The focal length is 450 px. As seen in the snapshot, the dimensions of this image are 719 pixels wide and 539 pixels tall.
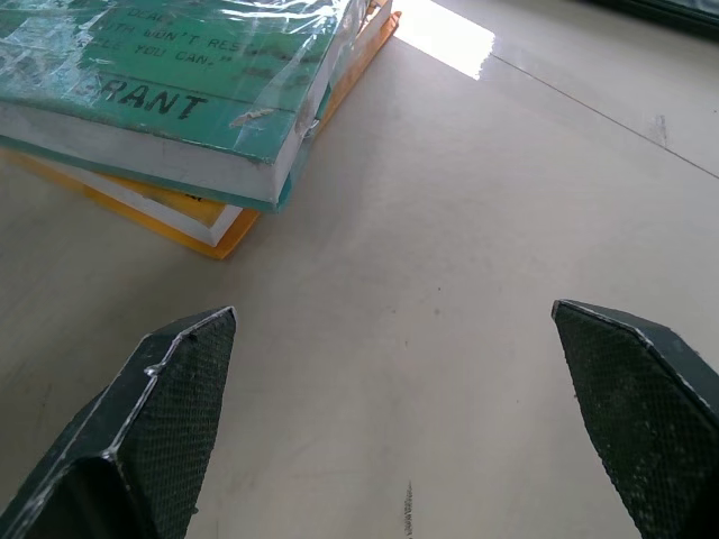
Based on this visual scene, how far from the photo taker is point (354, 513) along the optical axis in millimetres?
143

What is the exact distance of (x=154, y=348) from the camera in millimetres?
72

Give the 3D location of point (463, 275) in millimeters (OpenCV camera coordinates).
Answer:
(49, 3, 197)

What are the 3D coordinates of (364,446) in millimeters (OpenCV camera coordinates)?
(4, 62, 154)

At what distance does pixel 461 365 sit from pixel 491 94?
0.180 m

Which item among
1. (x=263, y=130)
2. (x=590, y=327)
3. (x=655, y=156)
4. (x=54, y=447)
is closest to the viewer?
(x=54, y=447)

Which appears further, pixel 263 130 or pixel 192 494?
pixel 263 130

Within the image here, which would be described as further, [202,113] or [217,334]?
[202,113]

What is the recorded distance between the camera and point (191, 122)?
0.149 metres

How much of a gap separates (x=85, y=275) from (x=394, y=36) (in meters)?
0.238

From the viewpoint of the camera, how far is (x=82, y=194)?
19.7 cm

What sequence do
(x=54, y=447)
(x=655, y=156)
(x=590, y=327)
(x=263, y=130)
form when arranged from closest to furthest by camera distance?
(x=54, y=447)
(x=590, y=327)
(x=263, y=130)
(x=655, y=156)

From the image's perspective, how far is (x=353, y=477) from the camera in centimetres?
14.8

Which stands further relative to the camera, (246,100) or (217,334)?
(246,100)

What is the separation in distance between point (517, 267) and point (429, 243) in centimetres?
4.1

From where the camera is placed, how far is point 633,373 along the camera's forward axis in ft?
0.238

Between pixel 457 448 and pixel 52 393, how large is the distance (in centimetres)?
14.4

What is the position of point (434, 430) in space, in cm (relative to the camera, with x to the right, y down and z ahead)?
(2.9, 5.8, 15.8)

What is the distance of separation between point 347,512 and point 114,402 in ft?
0.346

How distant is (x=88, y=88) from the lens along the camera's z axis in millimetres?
155

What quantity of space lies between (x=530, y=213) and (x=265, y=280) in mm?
134

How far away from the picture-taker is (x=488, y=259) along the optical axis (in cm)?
20.2

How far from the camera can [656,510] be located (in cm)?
6.7
